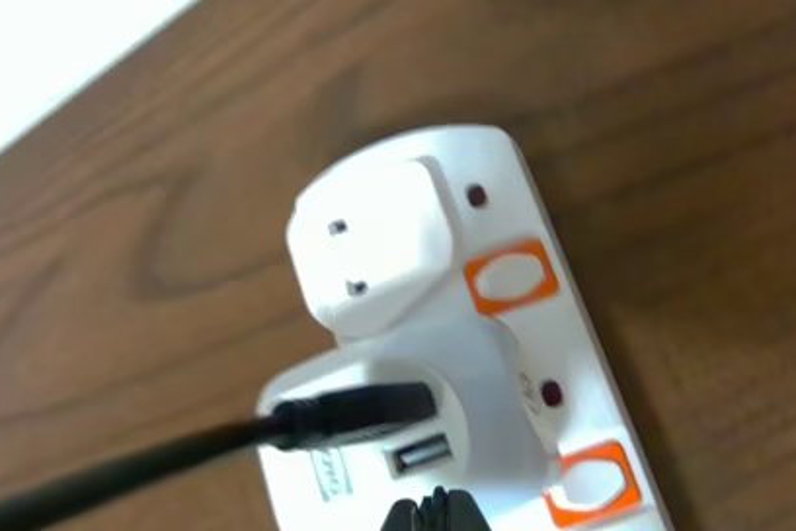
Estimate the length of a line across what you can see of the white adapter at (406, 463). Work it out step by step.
Physical span ≈ 8.7 cm
Edge pixels: (276, 515), (611, 382)
Apparent span = sqrt((611 - 276)^2 + (515 - 382)^2) = 360 px
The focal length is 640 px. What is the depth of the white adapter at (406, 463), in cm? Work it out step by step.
Distance = focal length * physical span / apparent span = 640 * 8.7 / 360 = 15.5 cm
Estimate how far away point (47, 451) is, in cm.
26.1
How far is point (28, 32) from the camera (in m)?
0.241
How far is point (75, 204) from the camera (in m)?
0.268
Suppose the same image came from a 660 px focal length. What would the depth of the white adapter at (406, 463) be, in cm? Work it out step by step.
Distance = focal length * physical span / apparent span = 660 * 8.7 / 360 = 15.9 cm
